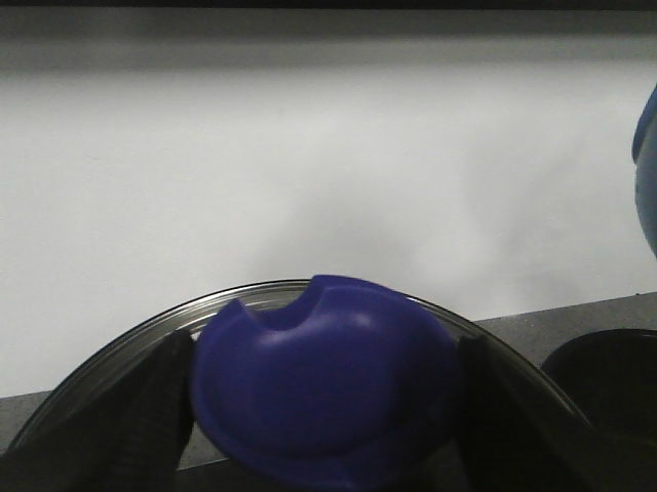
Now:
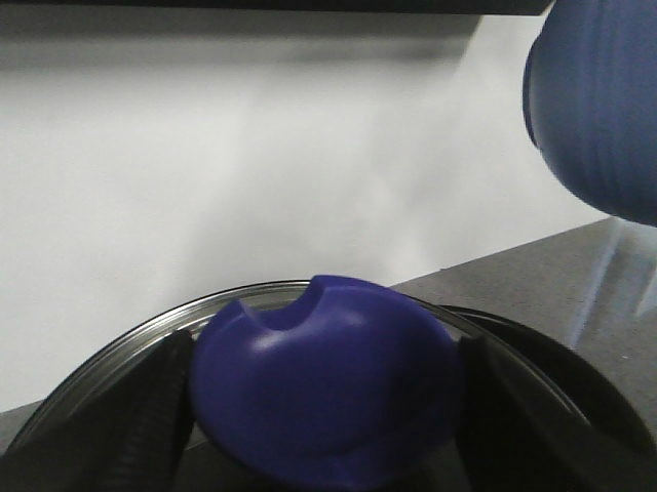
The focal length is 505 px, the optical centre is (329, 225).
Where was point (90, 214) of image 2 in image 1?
[302, 205]
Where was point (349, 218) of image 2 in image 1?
[541, 231]
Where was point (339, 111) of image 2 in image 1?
[548, 117]
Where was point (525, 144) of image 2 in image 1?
out of view
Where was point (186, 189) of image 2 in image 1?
[386, 187]
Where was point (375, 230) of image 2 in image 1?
[568, 245]
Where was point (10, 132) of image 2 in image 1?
[251, 127]
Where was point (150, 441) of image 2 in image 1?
on the gripper
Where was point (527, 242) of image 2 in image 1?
out of view
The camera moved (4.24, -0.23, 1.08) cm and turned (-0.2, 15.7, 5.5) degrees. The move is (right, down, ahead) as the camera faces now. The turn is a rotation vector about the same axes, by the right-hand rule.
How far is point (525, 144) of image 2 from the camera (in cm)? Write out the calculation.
In image 1: out of view, so can't triangulate
Depth ≈ 59.8 cm
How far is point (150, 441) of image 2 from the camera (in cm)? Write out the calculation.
In image 1: it moves with the camera, so can't triangulate
Depth ≈ 9.5 cm
